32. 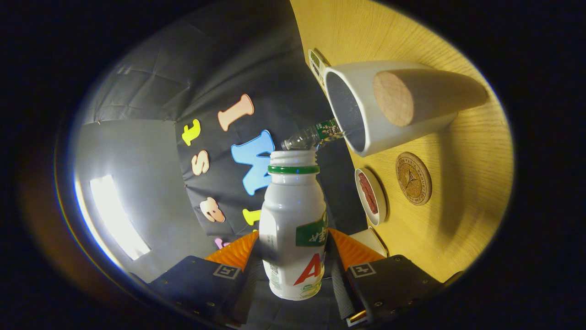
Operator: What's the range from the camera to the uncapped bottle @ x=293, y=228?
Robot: 3.7 inches
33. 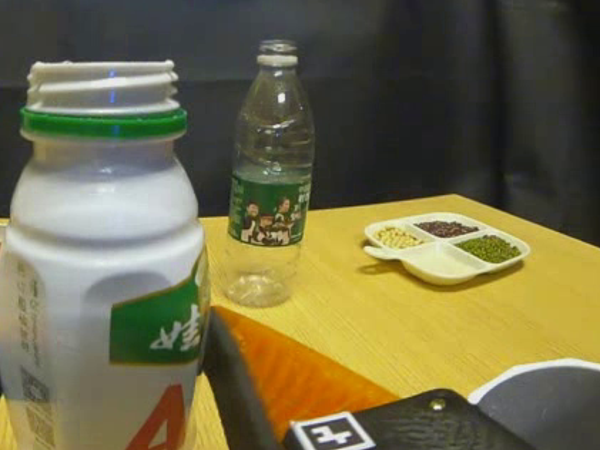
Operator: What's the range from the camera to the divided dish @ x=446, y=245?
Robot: 18.9 inches
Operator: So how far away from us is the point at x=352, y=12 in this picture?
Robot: 27.9 inches
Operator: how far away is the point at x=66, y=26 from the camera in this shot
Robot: 20.3 inches
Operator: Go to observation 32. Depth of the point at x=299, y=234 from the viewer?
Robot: 3.7 inches
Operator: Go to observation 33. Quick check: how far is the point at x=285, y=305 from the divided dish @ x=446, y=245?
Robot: 8.0 inches
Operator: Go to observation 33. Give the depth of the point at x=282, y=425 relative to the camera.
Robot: 3.7 inches
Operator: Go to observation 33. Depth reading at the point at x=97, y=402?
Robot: 4.0 inches
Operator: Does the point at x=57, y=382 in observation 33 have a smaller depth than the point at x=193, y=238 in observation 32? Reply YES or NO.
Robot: YES
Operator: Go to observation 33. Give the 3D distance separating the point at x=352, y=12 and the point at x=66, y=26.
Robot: 18.3 inches
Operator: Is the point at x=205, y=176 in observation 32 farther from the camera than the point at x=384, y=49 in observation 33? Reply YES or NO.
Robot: YES
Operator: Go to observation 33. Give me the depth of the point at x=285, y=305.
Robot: 14.5 inches
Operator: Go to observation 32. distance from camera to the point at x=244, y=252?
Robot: 3.5 inches
